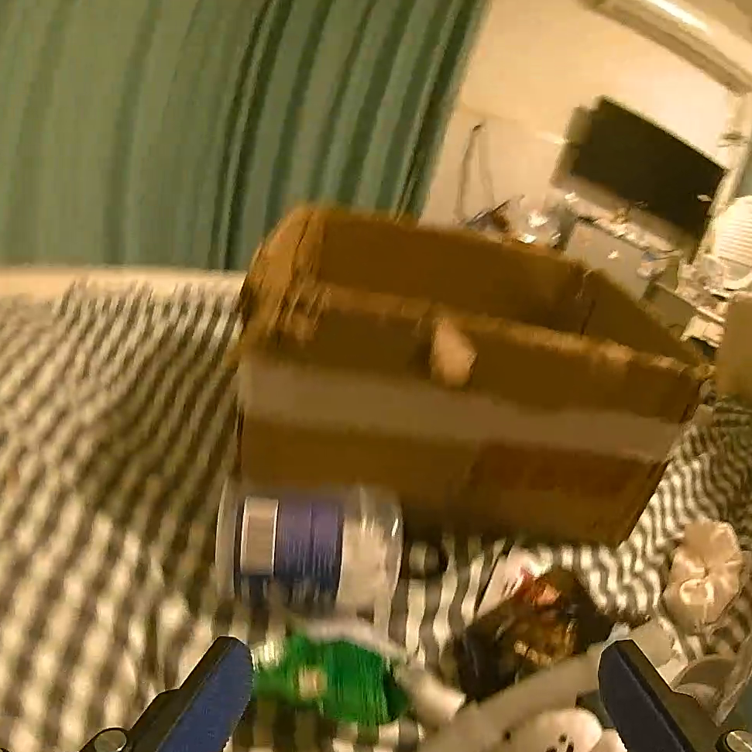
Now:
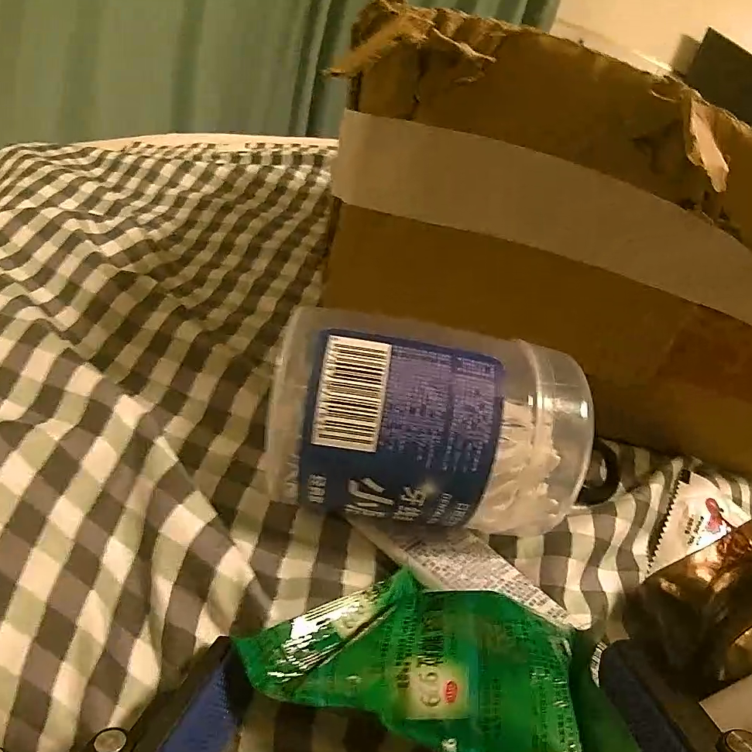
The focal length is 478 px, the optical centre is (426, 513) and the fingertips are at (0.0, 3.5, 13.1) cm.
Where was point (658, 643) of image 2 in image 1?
[470, 665]
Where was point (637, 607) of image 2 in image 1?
[461, 645]
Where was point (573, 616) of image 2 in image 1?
[409, 653]
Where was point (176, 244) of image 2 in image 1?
[133, 404]
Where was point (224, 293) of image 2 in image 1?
[172, 448]
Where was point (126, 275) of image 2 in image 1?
[105, 440]
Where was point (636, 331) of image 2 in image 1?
[441, 465]
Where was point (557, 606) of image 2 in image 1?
[397, 648]
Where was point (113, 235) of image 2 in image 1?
[89, 400]
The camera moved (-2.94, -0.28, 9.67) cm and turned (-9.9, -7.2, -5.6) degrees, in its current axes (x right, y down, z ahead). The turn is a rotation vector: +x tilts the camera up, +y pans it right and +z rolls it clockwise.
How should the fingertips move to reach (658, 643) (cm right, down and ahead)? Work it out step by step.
In image 1: (470, 665)
Lens distortion: too large to triangulate
Estimated depth ≈ 13.8 cm
Right of the camera ≈ 7.6 cm
Down from the camera ≈ 4.3 cm
Offset = (right, down, depth) - fingertips = (7.6, 4.3, 13.8) - (0.0, 3.5, 13.1) = (7.6, 0.8, 0.7) cm
Would closing now pinch that exact spot? no
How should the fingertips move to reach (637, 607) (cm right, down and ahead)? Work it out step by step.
In image 1: (461, 645)
Lens distortion: too large to triangulate
Estimated depth ≈ 15.3 cm
Right of the camera ≈ 7.4 cm
Down from the camera ≈ 3.3 cm
Offset = (right, down, depth) - fingertips = (7.4, 3.3, 15.3) - (0.0, 3.5, 13.1) = (7.4, -0.2, 2.2) cm
Would closing now pinch that exact spot? no
